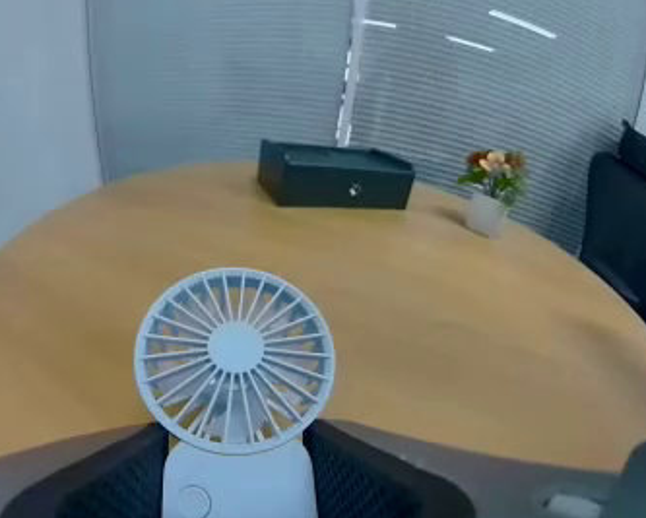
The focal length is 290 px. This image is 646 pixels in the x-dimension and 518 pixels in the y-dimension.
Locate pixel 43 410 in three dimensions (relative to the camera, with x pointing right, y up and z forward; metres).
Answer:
(-0.166, -0.096, 0.114)

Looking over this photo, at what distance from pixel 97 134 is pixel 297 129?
0.959 m

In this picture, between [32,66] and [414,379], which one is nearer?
[414,379]

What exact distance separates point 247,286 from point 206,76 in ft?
3.830

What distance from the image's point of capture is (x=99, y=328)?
0.182 metres

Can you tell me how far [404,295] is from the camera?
12.14 inches

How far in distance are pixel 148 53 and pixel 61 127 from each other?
539 mm

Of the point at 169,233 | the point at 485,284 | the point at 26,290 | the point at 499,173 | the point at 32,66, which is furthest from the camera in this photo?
the point at 32,66

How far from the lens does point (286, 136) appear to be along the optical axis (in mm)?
1056

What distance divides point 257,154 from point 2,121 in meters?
1.094

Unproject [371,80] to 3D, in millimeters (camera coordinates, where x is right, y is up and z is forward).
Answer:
(189, 603, 948)

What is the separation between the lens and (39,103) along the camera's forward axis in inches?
31.31

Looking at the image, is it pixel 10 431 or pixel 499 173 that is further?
pixel 499 173

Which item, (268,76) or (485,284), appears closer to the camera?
(485,284)

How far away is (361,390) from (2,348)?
0.277 metres

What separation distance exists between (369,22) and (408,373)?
107.7 centimetres

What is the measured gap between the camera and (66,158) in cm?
99.6

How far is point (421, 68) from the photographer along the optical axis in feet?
3.005

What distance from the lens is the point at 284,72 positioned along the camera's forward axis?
94.4 centimetres

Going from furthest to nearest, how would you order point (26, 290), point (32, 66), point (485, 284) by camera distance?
point (32, 66)
point (485, 284)
point (26, 290)

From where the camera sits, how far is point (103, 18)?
0.803 m

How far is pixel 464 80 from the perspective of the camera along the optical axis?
918 mm

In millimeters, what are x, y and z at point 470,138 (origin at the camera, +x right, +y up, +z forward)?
(533, 417, 1007)
